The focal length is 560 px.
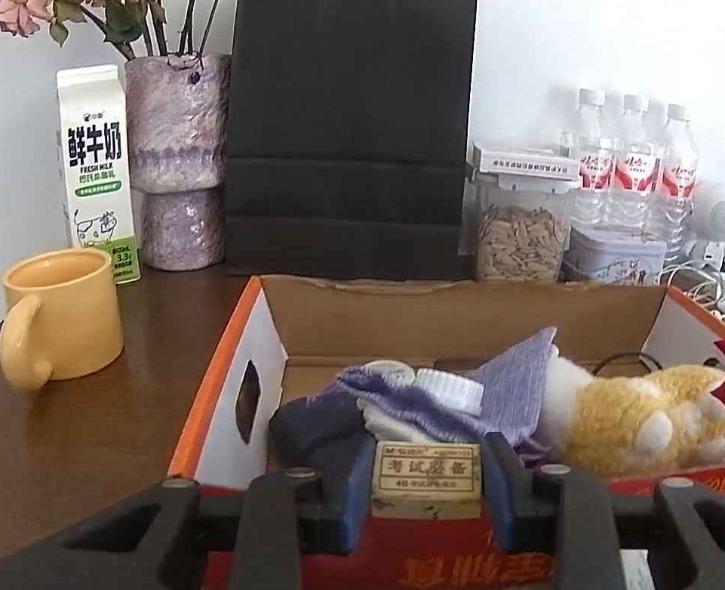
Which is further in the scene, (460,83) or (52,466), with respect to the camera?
(460,83)

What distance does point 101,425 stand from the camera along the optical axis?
0.343 m

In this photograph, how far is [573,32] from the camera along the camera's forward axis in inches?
24.21

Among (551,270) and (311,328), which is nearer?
(311,328)

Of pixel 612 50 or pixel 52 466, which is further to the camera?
pixel 612 50

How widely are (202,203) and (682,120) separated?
0.599m

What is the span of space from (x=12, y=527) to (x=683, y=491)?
12.29 inches

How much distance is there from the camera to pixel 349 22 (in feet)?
1.748

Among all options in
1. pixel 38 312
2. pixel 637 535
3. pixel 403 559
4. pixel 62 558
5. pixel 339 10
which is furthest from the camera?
pixel 339 10

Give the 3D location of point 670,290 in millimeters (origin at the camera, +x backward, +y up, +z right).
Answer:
(-405, 5, 246)

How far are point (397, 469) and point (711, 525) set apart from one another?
0.278ft

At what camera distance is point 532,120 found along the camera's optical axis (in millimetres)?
660

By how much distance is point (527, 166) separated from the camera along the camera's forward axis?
507mm

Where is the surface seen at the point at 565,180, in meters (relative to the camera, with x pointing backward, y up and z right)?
(-0.553, 0.120, 0.209)

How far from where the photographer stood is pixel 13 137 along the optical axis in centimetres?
67.4

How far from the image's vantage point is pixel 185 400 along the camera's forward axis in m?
0.378

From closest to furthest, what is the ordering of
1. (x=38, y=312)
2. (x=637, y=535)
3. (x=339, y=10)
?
1. (x=637, y=535)
2. (x=38, y=312)
3. (x=339, y=10)

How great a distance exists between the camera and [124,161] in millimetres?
546

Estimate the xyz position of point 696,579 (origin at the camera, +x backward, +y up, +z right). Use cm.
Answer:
(-5.8, -3.8, 4.3)

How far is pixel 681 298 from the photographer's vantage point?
15.26 inches

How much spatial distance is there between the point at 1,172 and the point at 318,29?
518mm

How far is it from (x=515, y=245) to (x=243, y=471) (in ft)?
1.375

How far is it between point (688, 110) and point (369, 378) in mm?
641
